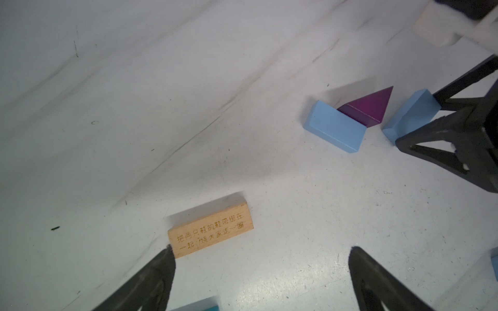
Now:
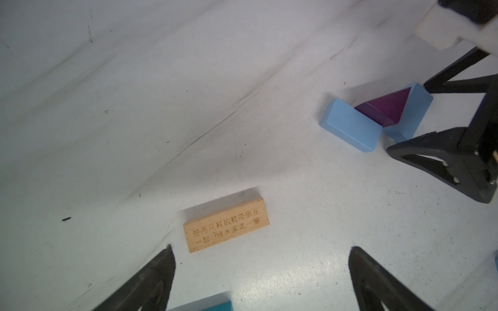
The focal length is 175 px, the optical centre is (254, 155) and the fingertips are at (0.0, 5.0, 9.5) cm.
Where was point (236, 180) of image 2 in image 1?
[221, 185]
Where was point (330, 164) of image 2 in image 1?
[315, 167]
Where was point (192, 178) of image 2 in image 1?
[177, 184]
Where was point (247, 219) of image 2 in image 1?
[231, 224]
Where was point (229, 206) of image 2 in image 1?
[214, 211]
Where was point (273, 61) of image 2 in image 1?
[255, 66]
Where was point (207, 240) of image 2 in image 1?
[191, 246]
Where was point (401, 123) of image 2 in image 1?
[385, 122]
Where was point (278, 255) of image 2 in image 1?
[265, 259]
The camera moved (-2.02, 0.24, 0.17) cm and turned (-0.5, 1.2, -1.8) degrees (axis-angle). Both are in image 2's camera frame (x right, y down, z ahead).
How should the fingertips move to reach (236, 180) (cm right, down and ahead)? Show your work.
Same point in image 1: (221, 185)
Lens distortion: small
Corrected for the turn = (221, 185) rotated by (0.5, -1.2, 1.8) degrees = (216, 182)
Shift in x = 216 − 236 = -20 px
Pixels from centre = 216 − 254 = -38 px
Depth = (focal length × move right − pixels from centre × move ahead) / shift = (175 × (-2.02) − (-38) × 0.17) / (-20) = (-353.5 − (-6.46)) / (-20) = -347.04 / (-20) = 17.4 cm
Right of the camera ≈ -1.7 cm
Down from the camera ≈ 2.3 cm
Offset = (right, down, depth) − fingertips = (-1.7, 2.3, 17.4) − (0.0, 5.0, 9.5) = (-1.7, -2.7, 7.9) cm
Between the fingers? no
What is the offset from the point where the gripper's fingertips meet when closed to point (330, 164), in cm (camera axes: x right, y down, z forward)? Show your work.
Same point in image 1: (315, 167)
Lens distortion: small
Corrected for the turn = (315, 167) rotated by (0.5, -1.2, 1.8) degrees = (311, 167)
Shift in x = 311 − 330 = -19 px
Pixels from centre = 311 − 254 = 57 px
Depth = (focal length × move right − pixels from centre × move ahead) / shift = (175 × (-2.02) − 57 × 0.17) / (-19) = (-353.5 − 9.69) / (-19) = -363.19 / (-19) = 19.1 cm
Right of the camera = (x − centre x) × depth / focal length = (330 − 254) × 19.1 / 175 = 8.3 cm
Down from the camera = (y − centre y) × depth / focal length = (164 − 155) × 19.1 / 175 = 1.0 cm
Offset = (right, down, depth) − fingertips = (8.3, 1.0, 19.1) − (0.0, 5.0, 9.5) = (8.3, -4.0, 9.6) cm
Between the fingers? no
